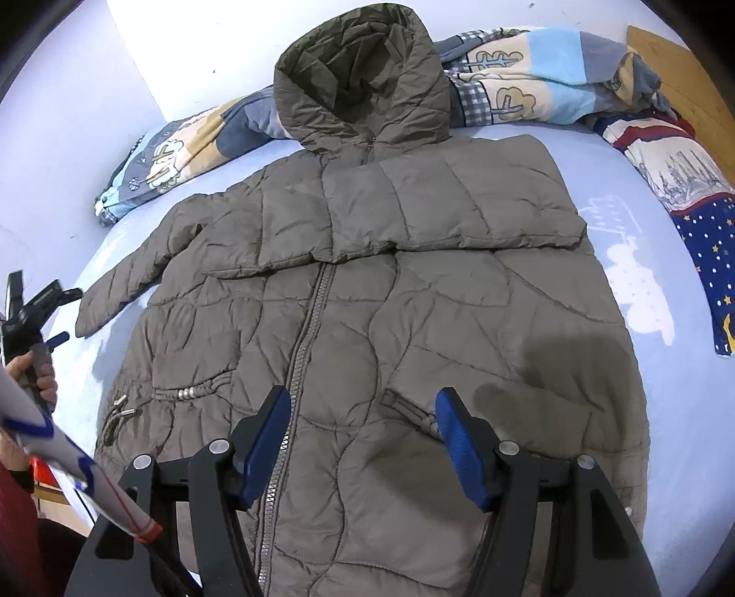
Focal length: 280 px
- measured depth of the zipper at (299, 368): 20.0cm
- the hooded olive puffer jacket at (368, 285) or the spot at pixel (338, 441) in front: the spot at pixel (338, 441)
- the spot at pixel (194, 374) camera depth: 22.4cm
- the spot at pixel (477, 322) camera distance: 19.0cm
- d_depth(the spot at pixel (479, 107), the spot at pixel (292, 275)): 12.7cm
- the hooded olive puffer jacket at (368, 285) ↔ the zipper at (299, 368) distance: 8.5cm
